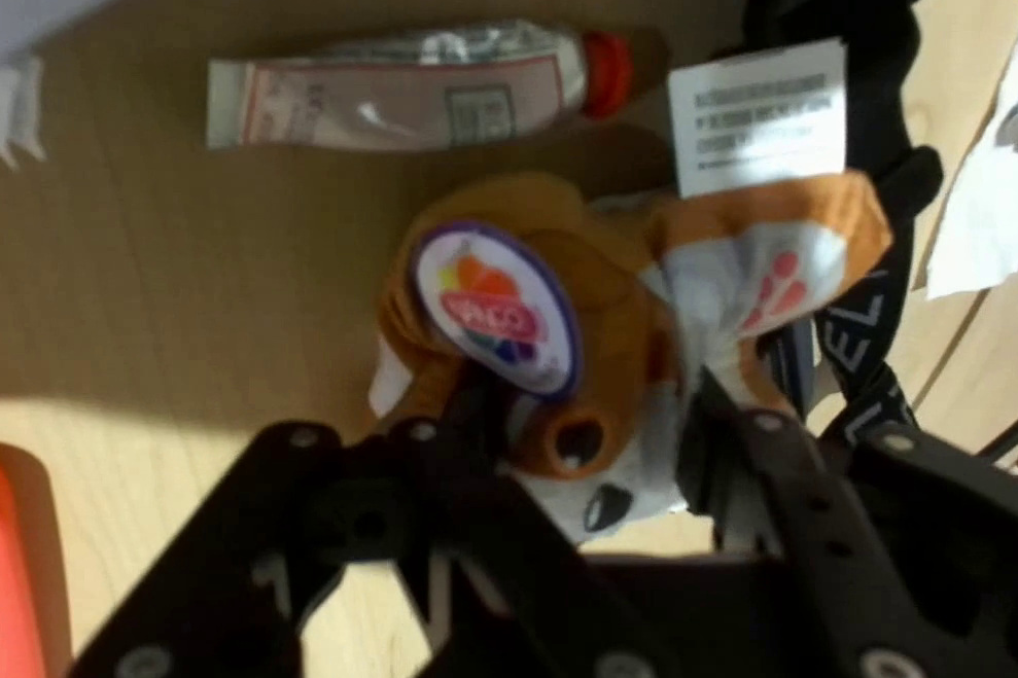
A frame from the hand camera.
teleop here, will the tube at (417, 92) fit between the pads at 0.3 inches open? Answer yes or no.
=> No.
What depth does the camera see the black strap at (908, 185) at? Report lengths in inches. Round it. Digits only.
=> 7
Measure the tube at (417, 92) for me, longest side. Report lengths in inches. Round it. Digits only.
=> 3
How long would a straight line from the tube at (417, 92) to the black strap at (908, 185) be? Report lengths in inches. Round it. Digits only.
=> 5
Report the depth value at the tube at (417, 92). Report lengths in inches. Round it. Digits only.
=> 5
